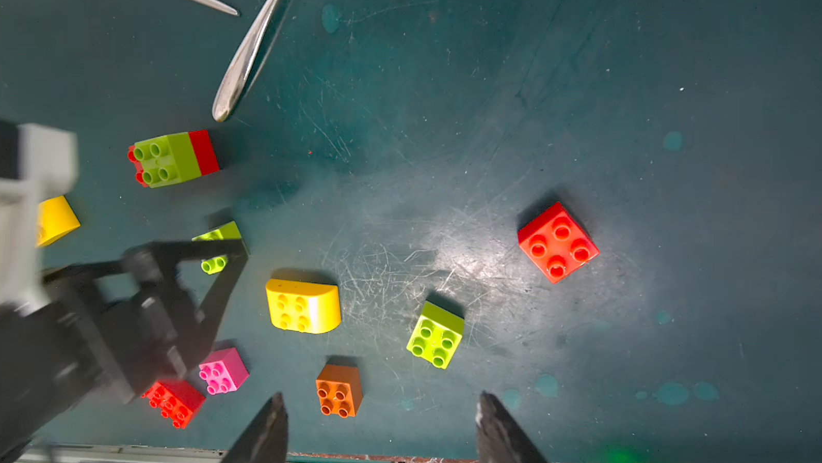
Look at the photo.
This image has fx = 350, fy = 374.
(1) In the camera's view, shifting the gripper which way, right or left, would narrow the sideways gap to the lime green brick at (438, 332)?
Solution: right
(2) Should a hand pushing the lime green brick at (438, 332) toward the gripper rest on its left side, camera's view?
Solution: no
